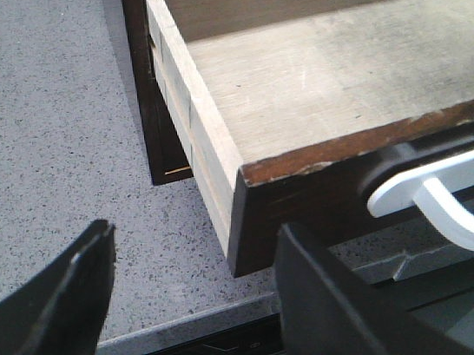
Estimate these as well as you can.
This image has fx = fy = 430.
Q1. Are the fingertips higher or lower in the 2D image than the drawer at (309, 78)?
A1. lower

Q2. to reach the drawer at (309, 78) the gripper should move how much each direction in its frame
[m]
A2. right 0.078 m, up 0.003 m, forward 0.182 m

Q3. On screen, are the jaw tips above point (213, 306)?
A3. yes

